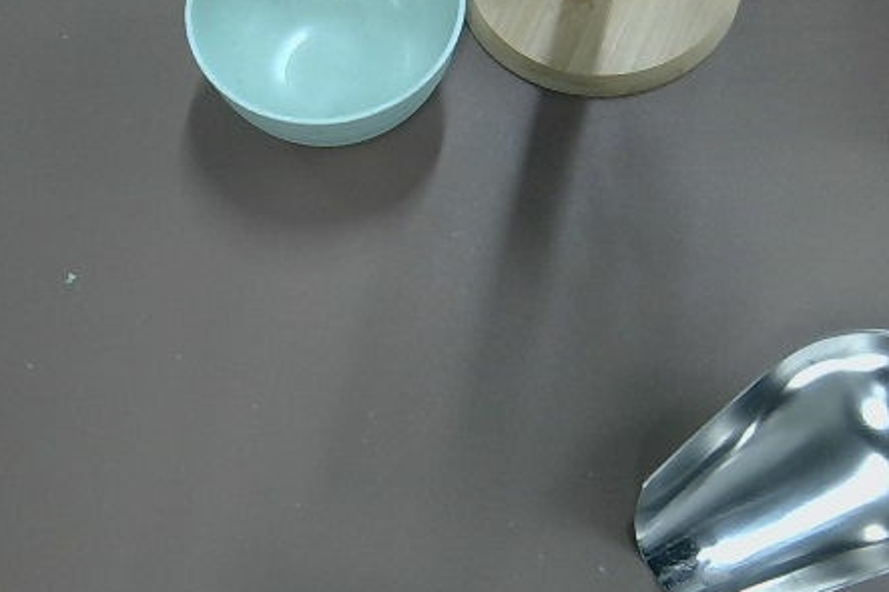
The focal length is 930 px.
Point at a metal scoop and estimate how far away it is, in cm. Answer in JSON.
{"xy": [855, 460], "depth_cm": 39.2}
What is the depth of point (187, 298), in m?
0.467
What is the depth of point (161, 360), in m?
0.458
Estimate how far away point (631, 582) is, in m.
0.412
